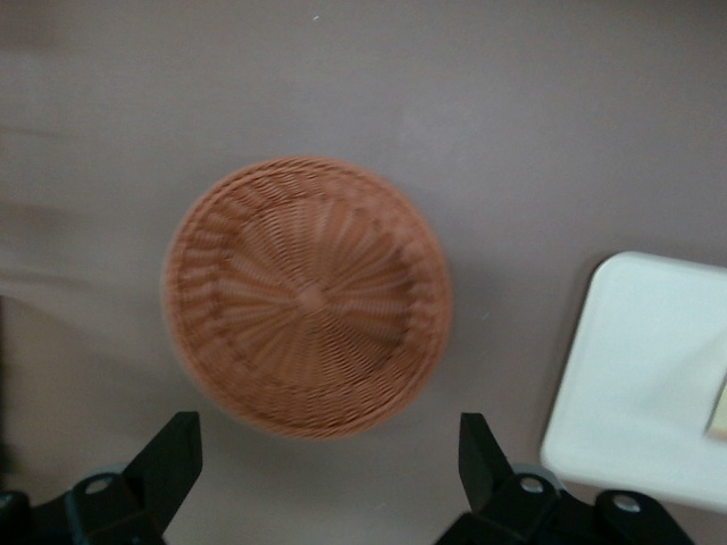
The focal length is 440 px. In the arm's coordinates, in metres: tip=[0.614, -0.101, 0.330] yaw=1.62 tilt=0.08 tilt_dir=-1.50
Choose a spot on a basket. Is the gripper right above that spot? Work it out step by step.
Basket: pixel (306, 295)
Where the gripper would land: (377, 277)
Offset right in the image ≈ -0.080 m
Offset up in the image ≈ -0.020 m
Image right, in the arm's axes = (cos(yaw), sin(yaw)) = (cos(1.62), sin(1.62)) = (-0.049, 0.999)
Image up, in the arm's axes = (-sin(yaw), cos(yaw)) = (-0.999, -0.049)
Move = offset right · image right + offset up · image up = -0.080 · (-0.049, 0.999) + (-0.020) · (-0.999, -0.049) = (0.024, -0.079) m
New position = tip + move = (0.614, -0.101) + (0.024, -0.079) = (0.638, -0.180) m
Distance to move = √(0.024² + (-0.079)²) = 0.083 m
Lined up (within 0.02 m)? 0.083 ≥ 0.02, so no
